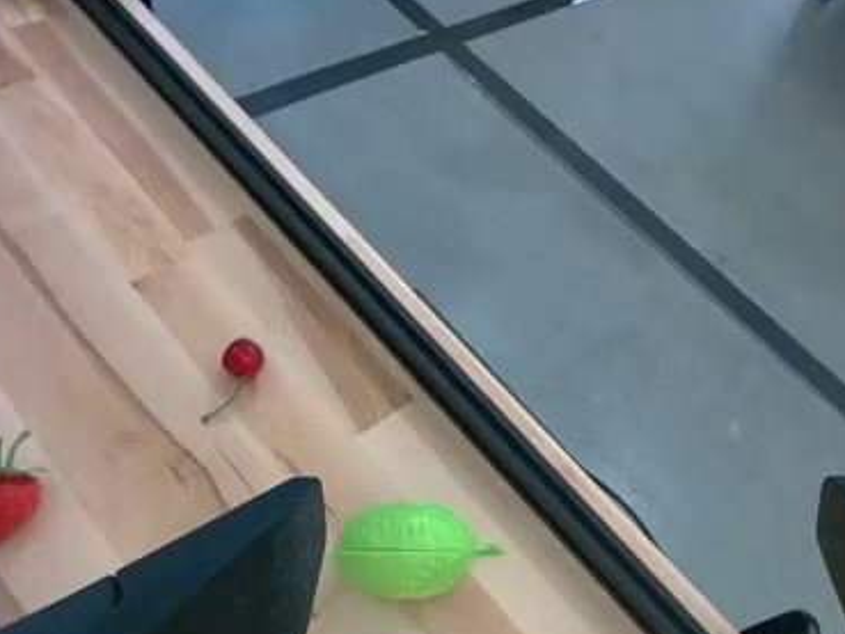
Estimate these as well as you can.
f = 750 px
In this picture, the strawberry seen at (1, 490) is positioned, with respect to the green fruit seen at (406, 552), to the left.
The vertical direction in the image that takes the gripper away from the green fruit seen at (406, 552) is up.
